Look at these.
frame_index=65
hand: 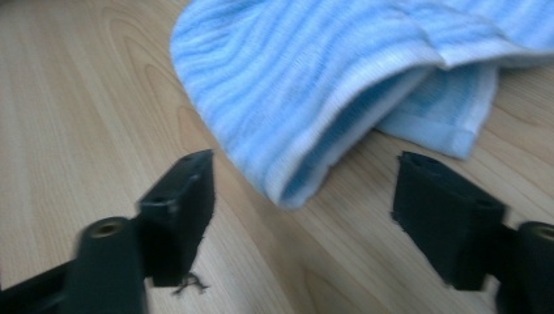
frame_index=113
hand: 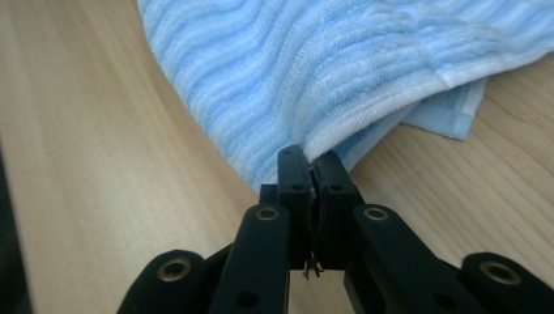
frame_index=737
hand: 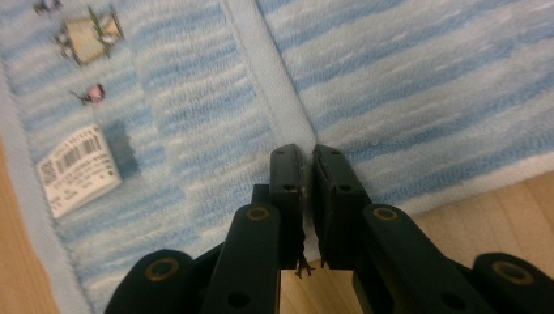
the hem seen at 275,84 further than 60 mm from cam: Yes
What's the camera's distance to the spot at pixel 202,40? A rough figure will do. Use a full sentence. The z-distance from the camera to the spot at pixel 202,40 is 114 mm.
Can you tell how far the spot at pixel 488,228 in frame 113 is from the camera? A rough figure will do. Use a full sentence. The distance from the camera to the spot at pixel 488,228 in frame 113 is 133 mm.
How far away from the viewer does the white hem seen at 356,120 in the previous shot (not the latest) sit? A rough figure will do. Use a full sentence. The white hem seen at 356,120 in the previous shot (not the latest) sits 108 mm from the camera.
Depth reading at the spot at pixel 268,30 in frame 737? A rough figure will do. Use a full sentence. The camera is separated from the spot at pixel 268,30 in frame 737 by 110 mm.
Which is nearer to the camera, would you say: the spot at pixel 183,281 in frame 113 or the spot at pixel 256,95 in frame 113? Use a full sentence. Comparing the spot at pixel 183,281 in frame 113 with the spot at pixel 256,95 in frame 113, the nearer to the camera is the spot at pixel 183,281 in frame 113.
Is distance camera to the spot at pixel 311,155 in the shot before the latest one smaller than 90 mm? No
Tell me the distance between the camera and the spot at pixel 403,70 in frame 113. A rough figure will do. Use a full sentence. The spot at pixel 403,70 in frame 113 sits 120 mm from the camera.
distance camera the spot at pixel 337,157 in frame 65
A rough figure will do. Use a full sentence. The spot at pixel 337,157 in frame 65 appears at a camera distance of 135 mm.
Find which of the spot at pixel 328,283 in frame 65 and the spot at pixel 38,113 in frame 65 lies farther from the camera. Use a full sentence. Of the pair the spot at pixel 328,283 in frame 65 and the spot at pixel 38,113 in frame 65, the one farther out is the spot at pixel 38,113 in frame 65.
